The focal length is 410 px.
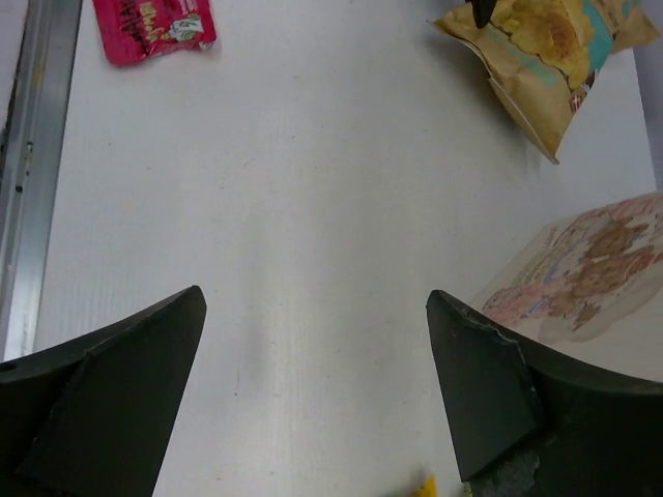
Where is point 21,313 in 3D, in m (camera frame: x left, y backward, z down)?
(0.243, -0.314, 0.046)

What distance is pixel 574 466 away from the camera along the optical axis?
6.4 centimetres

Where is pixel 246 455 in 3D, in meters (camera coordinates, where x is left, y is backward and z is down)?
(0.072, -0.338, 0.168)

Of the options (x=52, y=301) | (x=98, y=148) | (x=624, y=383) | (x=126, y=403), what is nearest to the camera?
(x=624, y=383)

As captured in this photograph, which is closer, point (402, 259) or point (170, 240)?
point (170, 240)

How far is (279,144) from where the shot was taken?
401mm

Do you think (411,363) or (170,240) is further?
(411,363)

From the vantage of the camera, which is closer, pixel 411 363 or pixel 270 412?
pixel 270 412

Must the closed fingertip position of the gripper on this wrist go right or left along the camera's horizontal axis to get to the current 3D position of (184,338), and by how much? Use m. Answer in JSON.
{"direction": "left", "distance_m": 0.041}

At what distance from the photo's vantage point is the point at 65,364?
78 millimetres

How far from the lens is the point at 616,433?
5.3 cm

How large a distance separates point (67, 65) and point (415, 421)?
46.0 cm

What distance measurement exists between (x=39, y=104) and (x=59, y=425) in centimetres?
38.4

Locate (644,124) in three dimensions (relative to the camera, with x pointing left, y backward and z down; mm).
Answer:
(-436, -559, -181)

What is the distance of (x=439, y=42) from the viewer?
1.592 ft

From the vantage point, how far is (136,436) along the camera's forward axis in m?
0.10

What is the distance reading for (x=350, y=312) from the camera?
15.28 inches

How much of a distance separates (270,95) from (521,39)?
273 mm

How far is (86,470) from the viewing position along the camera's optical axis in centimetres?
8.0

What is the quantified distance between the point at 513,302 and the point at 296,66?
319 millimetres

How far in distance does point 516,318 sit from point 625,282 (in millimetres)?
86

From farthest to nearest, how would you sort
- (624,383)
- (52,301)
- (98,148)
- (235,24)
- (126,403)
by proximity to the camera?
(235,24), (98,148), (52,301), (126,403), (624,383)

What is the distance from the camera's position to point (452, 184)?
45.0 centimetres

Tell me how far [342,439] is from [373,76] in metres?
0.38

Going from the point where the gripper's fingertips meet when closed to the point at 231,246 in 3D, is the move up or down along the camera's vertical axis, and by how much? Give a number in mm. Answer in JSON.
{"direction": "up", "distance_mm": 23}

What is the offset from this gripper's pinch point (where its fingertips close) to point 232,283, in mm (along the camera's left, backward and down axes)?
(83, -214, 9)

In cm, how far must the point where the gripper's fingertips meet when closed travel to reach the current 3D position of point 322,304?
23.5
